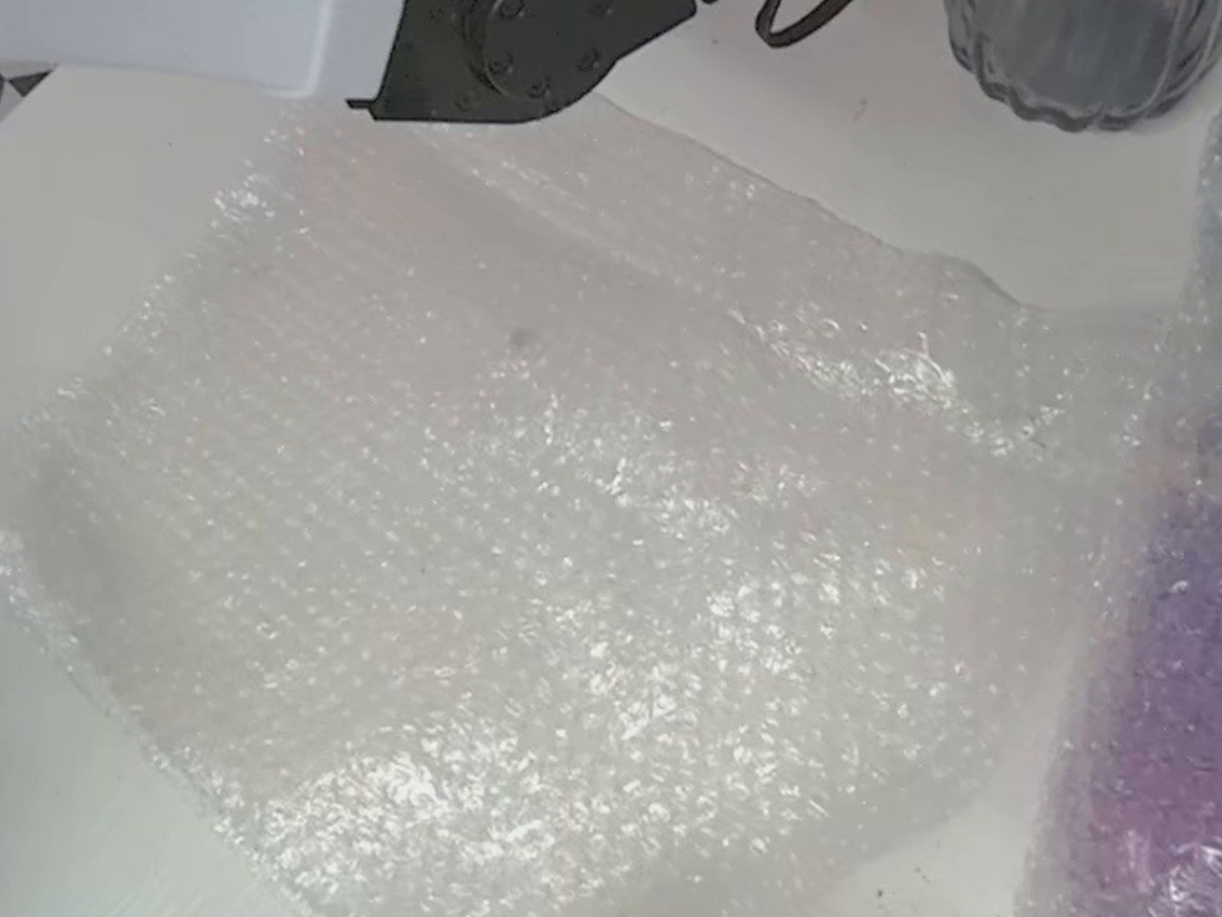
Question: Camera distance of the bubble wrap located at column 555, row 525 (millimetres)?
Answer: 427 millimetres

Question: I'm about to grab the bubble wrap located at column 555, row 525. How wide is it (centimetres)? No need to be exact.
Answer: 30 centimetres

